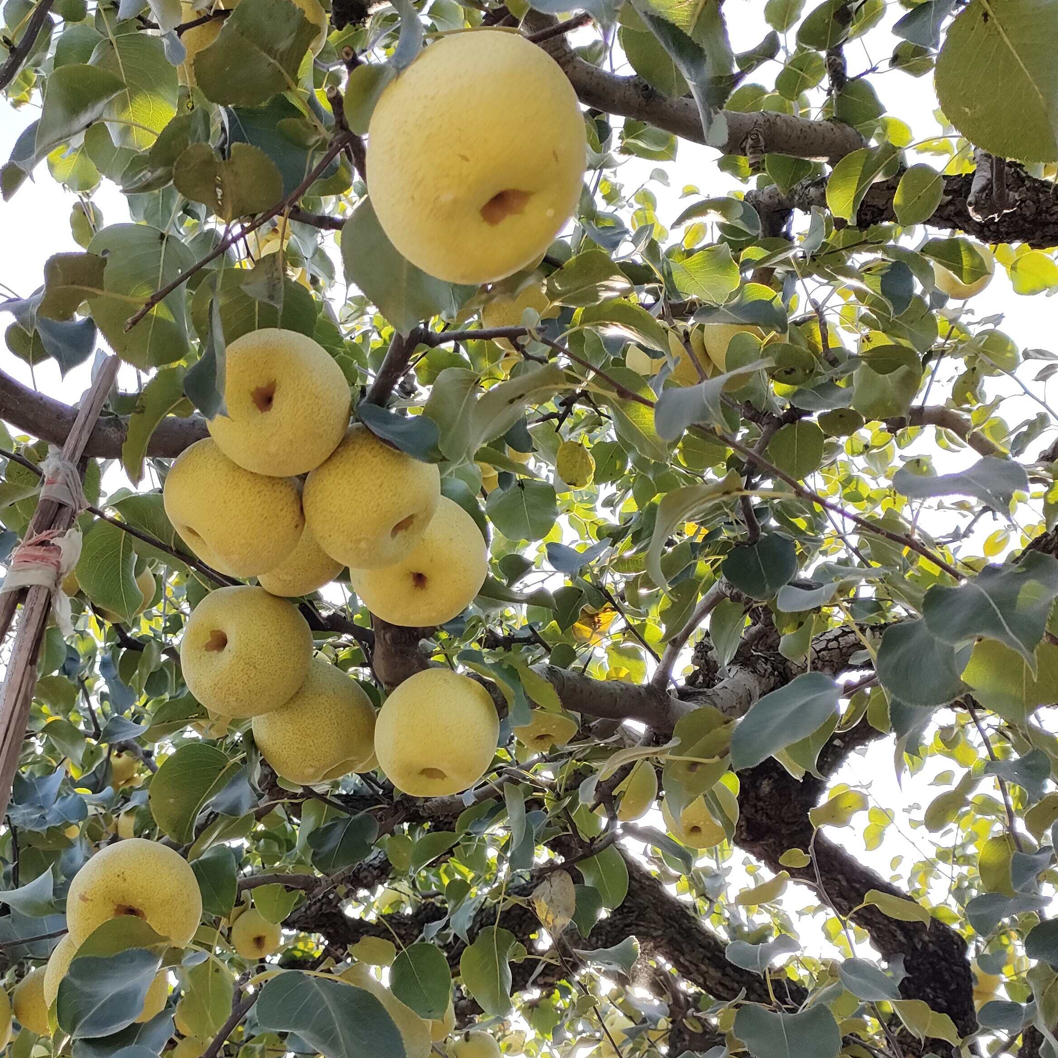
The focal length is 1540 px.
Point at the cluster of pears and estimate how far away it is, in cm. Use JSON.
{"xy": [302, 542], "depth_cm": 76.3}
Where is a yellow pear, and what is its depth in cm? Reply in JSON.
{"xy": [476, 155], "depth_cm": 55.3}
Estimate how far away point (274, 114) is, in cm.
66.2
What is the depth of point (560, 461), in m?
1.136
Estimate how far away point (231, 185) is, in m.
0.645
